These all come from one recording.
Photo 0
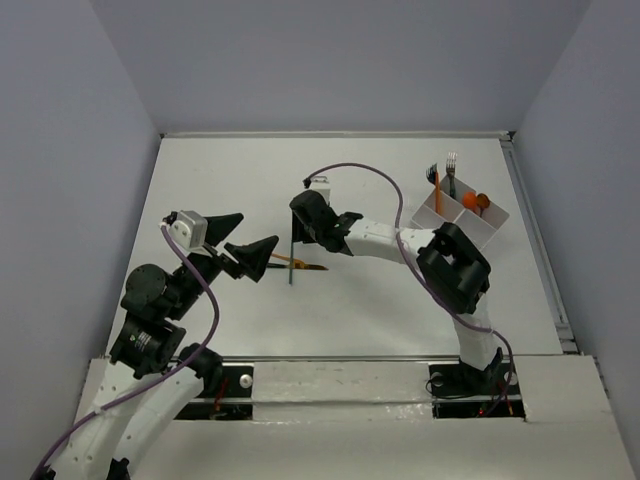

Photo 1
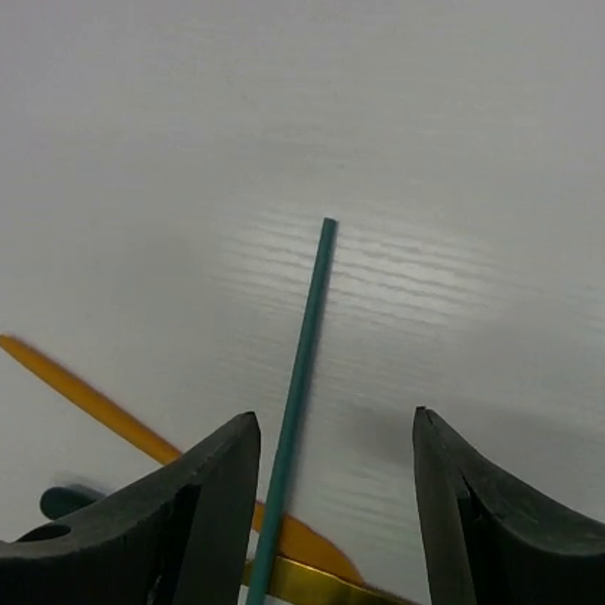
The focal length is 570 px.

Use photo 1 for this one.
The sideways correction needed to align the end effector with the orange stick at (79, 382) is 4.2 inches to the left.
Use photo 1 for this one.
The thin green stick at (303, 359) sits 2.4 inches from the gripper's fingertips.
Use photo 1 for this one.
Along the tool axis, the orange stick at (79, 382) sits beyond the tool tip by 2.3 inches.
